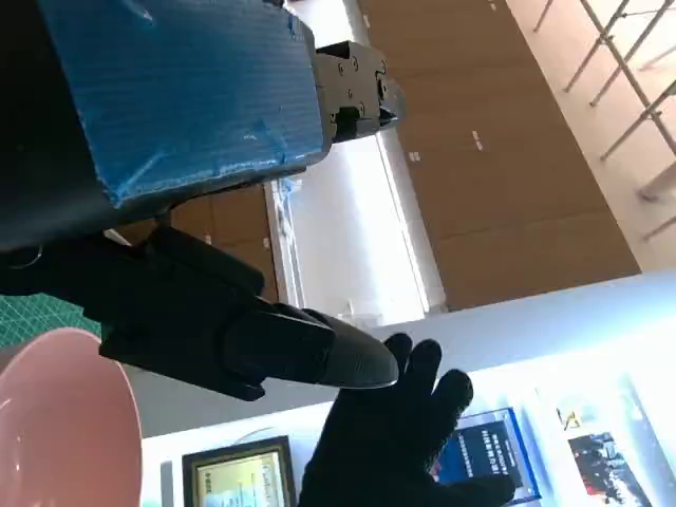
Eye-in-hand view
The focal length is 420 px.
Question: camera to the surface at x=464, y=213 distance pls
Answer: about 1.84 m

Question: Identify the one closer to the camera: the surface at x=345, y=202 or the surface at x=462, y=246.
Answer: the surface at x=462, y=246

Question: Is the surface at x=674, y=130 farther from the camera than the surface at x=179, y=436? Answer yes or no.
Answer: yes

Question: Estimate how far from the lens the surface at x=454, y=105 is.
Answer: about 2.08 m

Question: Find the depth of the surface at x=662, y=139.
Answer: about 2.31 m

